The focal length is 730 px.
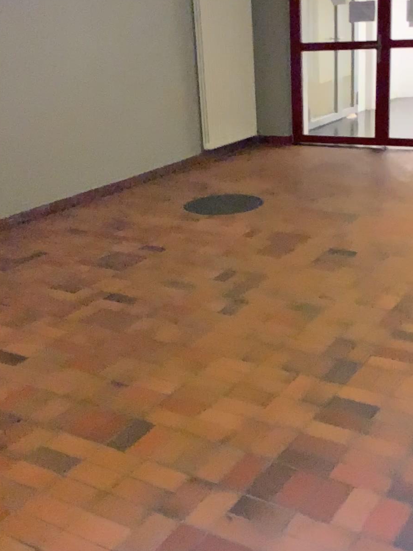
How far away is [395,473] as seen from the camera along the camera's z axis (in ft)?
8.04

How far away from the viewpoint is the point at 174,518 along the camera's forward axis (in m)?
2.32

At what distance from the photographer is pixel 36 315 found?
3996 mm

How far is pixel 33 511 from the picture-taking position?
2.40 m

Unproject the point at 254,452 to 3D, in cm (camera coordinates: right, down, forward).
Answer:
(17, 64, 263)

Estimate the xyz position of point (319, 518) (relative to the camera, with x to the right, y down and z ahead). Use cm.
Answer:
(35, 75, 227)

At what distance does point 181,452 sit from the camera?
2657 millimetres

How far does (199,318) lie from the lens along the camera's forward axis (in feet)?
12.5

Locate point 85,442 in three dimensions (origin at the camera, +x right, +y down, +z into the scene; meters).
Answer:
(-0.45, 0.62, 2.76)

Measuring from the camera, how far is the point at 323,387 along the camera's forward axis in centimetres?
305

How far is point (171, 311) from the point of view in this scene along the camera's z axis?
3918 millimetres

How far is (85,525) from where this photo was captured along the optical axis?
7.61 ft
